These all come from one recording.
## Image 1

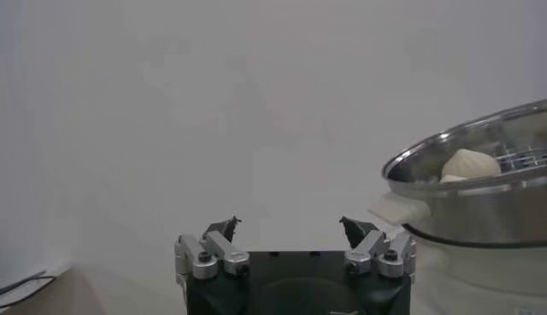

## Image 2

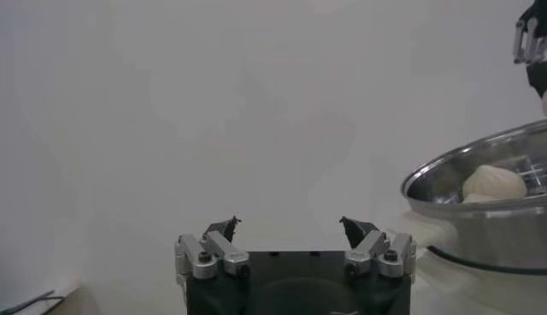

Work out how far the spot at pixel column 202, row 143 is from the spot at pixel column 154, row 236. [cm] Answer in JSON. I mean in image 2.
{"result_cm": 24.0}
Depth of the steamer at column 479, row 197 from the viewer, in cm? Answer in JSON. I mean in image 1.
{"result_cm": 27.5}
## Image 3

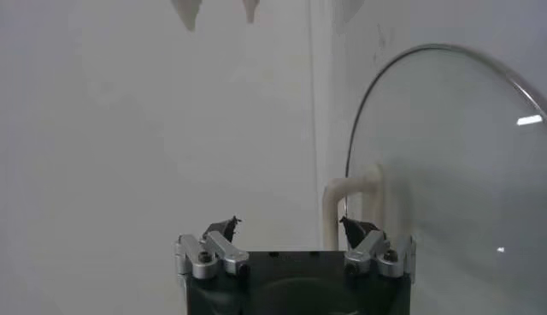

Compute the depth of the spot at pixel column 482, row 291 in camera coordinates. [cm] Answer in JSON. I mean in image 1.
{"result_cm": 31.9}
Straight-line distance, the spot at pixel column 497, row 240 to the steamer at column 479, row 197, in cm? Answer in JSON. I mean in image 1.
{"result_cm": 4.8}
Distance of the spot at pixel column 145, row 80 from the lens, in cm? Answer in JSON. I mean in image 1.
{"result_cm": 62.3}
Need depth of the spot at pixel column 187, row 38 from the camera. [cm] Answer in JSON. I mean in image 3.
{"result_cm": 55.2}
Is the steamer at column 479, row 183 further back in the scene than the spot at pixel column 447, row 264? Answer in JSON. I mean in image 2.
{"result": true}
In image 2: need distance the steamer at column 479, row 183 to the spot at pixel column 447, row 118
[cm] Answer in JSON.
{"result_cm": 32.1}
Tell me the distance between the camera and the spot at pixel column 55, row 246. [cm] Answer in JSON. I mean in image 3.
{"result_cm": 52.3}
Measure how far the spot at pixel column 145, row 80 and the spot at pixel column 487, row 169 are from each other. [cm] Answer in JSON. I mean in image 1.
{"result_cm": 66.2}
